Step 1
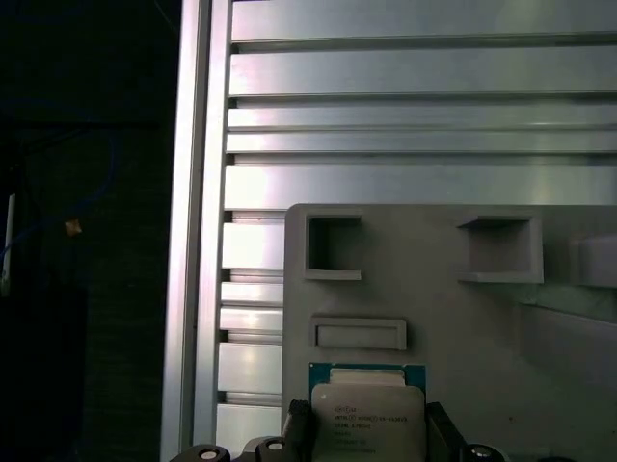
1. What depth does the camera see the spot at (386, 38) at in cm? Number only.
25.5
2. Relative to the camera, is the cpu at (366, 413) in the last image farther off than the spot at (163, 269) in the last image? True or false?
false
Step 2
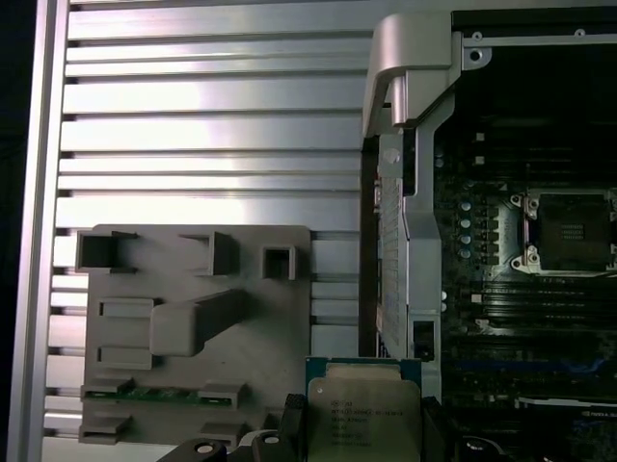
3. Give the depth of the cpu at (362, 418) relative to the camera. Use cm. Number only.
12.9
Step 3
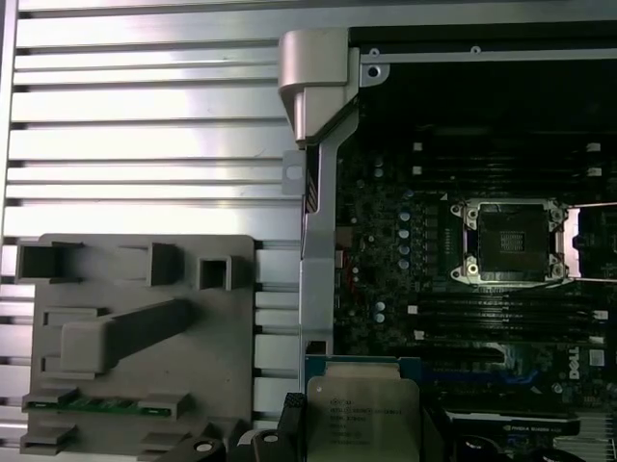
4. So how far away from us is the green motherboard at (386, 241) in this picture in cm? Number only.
32.7
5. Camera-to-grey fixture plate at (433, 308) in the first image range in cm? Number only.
23.2
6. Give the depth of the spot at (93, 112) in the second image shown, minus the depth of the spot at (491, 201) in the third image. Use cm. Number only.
6.6
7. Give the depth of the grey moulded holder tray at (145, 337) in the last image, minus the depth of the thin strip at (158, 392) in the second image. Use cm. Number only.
-6.8
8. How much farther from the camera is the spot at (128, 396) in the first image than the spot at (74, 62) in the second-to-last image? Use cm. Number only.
68.3
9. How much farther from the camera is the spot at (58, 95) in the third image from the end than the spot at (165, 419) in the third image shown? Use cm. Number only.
86.0
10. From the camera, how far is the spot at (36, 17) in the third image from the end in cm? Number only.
122.4
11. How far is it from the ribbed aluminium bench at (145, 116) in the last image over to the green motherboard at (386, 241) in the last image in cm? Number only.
26.3
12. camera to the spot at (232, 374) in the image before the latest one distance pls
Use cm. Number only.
35.1
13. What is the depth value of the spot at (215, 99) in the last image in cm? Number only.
37.0
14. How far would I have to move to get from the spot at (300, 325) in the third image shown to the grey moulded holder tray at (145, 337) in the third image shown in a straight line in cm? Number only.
15.1
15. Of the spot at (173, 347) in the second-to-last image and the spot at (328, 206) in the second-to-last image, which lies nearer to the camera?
spot at (173, 347) in the second-to-last image
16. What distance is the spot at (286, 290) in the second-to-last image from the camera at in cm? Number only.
35.3
